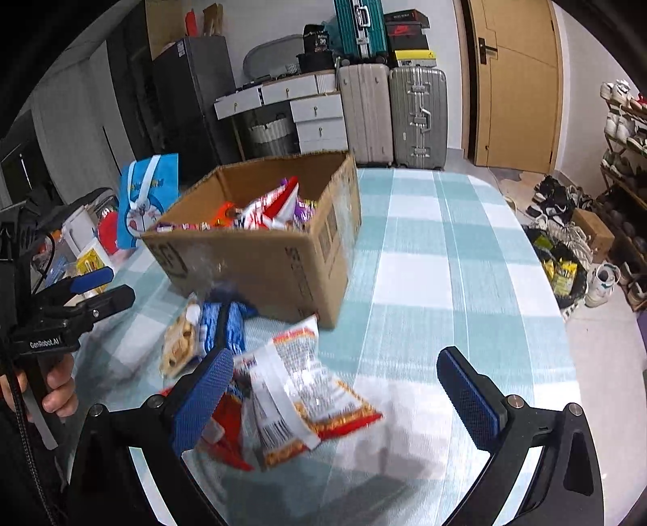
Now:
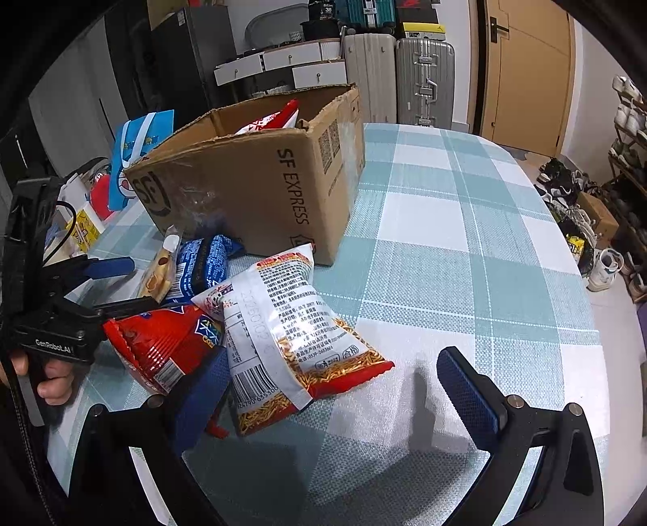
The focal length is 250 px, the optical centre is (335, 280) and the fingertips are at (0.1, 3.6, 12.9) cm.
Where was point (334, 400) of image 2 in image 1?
[338, 442]
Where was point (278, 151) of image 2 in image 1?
[285, 248]
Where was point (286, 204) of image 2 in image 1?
[293, 284]
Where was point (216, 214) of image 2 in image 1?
[230, 283]
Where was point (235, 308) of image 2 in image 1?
[260, 379]
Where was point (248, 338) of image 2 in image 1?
[271, 401]
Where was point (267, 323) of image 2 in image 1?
[285, 389]
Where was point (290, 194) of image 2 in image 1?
[295, 277]
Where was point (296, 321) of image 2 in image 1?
[307, 387]
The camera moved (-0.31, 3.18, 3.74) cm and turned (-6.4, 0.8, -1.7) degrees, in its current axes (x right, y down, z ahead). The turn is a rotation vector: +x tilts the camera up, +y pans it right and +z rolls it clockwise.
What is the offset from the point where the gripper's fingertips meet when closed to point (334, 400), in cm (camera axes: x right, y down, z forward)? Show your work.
In image 1: (338, 442)
Lens distortion: too large to triangulate
Depth by eye: about 13.6 cm
Right of the camera: about 0.0 cm
Down from the camera: about 7.2 cm
Offset = (right, down, depth) - fingertips = (0.0, 7.2, 13.6) - (0.1, 3.6, 12.9) = (-0.1, 3.6, 0.7) cm
Between the fingers? no
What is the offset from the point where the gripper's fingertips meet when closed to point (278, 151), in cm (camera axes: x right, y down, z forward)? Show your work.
In image 1: (285, 248)
Lens distortion: too large to triangulate
Depth by eye: about 12.7 cm
Right of the camera: about -3.2 cm
Down from the camera: about -7.4 cm
Offset = (right, down, depth) - fingertips = (-3.2, -7.4, 12.7) - (0.1, 3.6, 12.9) = (-3.3, -11.0, -0.2) cm
Between the fingers? no
